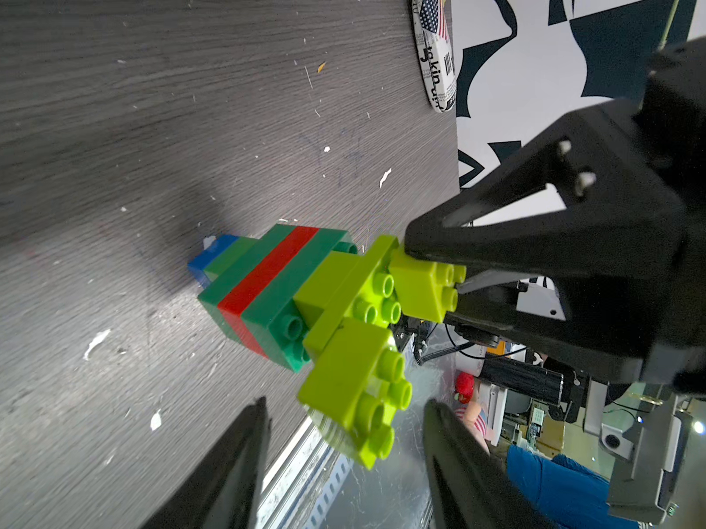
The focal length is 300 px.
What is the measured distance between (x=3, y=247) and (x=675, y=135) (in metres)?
0.238

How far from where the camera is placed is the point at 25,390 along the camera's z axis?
0.419ft

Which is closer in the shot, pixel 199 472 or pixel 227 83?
pixel 199 472

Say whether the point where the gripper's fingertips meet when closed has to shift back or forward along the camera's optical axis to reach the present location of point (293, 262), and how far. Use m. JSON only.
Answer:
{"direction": "forward", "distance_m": 0.048}

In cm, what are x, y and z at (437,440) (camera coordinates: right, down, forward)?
(2.2, 4.3, 8.0)

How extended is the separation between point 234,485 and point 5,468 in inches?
5.34

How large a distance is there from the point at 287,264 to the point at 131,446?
0.454 ft

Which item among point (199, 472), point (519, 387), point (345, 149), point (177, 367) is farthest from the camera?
point (519, 387)

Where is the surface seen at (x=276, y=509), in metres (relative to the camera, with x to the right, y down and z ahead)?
(-0.071, 0.211, 0.277)

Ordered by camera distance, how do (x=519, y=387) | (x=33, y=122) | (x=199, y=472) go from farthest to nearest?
(x=519, y=387), (x=33, y=122), (x=199, y=472)

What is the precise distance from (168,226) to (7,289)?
0.227 ft

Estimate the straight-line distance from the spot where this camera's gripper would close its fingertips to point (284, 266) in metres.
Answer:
0.073

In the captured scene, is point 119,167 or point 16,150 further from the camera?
point 119,167

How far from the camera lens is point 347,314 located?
0.368 ft

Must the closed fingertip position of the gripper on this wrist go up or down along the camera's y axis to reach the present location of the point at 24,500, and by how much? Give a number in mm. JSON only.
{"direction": "down", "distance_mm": 54}

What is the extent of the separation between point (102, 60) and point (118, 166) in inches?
1.81

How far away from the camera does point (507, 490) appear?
61 millimetres

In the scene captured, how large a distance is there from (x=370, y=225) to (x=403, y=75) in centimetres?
18.7

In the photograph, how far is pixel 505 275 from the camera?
0.500 feet

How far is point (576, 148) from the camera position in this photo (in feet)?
0.346

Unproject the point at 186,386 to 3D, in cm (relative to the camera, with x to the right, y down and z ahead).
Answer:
(-10.8, 7.4, 19.0)

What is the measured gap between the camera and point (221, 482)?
0.230 feet

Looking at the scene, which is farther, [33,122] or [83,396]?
[83,396]

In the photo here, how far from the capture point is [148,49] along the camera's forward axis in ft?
0.485

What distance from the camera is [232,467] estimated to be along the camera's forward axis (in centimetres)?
7.4

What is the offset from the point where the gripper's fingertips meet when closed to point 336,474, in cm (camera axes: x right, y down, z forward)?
(-1.7, 17.9, 25.2)

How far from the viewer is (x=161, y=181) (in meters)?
0.162
